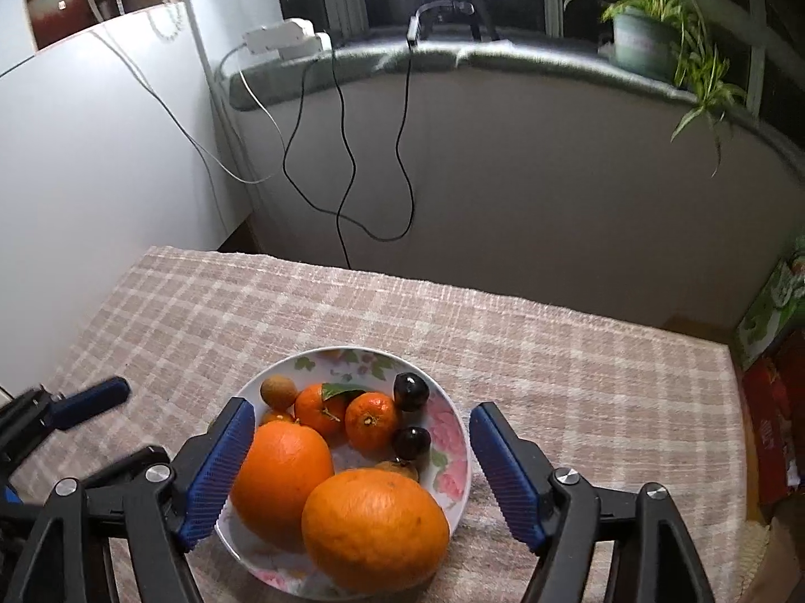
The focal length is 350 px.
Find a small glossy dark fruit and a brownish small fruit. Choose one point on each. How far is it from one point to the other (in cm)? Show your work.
Small glossy dark fruit: at (411, 391), depth ≈ 21.4 cm
Brownish small fruit: at (277, 391), depth ≈ 23.2 cm
Difference in the image plane ≈ 9.0 cm
Depth difference = 23.2 − 21.4 = 1.8 cm
Distance = √(difference in the image plane² + depth difference²) = √(9.0² + 1.8²) = 9.2 cm
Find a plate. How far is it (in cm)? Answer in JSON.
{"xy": [445, 472], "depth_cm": 19.5}
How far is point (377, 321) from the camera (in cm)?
31.8
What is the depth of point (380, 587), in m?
0.117
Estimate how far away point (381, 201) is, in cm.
60.4
